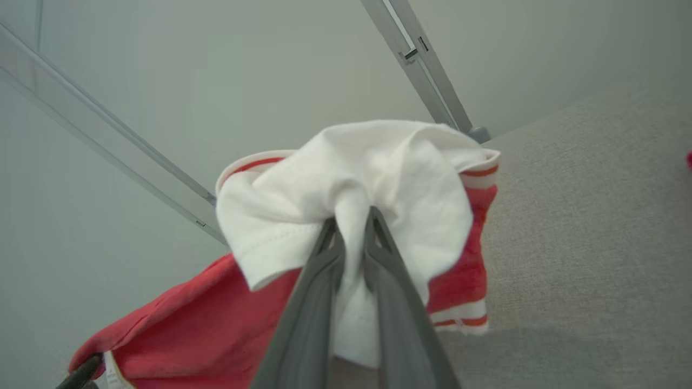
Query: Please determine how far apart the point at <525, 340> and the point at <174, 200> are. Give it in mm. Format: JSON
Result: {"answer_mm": 1222}
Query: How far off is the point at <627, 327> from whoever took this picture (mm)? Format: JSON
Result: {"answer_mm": 170}
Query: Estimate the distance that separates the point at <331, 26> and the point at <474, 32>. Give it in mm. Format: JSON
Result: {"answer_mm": 309}
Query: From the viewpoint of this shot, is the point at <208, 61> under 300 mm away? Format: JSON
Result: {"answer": false}
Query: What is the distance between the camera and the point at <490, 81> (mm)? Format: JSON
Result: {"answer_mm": 599}
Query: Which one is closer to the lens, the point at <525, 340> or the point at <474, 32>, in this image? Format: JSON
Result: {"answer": "point at <525, 340>"}
